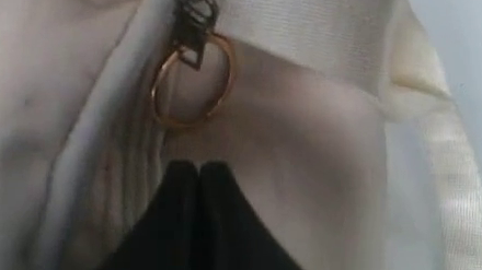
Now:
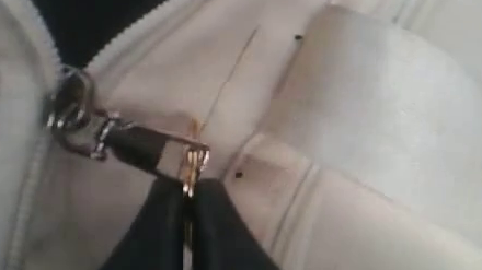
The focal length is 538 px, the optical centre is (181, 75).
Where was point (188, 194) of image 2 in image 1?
on the gripper
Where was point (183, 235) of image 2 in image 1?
on the gripper
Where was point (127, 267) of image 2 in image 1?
on the gripper
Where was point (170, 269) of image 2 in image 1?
on the gripper
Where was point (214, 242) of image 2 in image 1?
on the gripper
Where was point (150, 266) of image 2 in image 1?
on the gripper
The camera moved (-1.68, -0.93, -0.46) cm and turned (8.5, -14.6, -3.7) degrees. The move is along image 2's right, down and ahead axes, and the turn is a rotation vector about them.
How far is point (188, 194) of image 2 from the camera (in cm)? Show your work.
In image 1: it moves with the camera, so can't triangulate
Depth by eye ≈ 10.7 cm
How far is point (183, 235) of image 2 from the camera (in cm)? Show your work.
In image 1: it moves with the camera, so can't triangulate
Depth by eye ≈ 9.6 cm
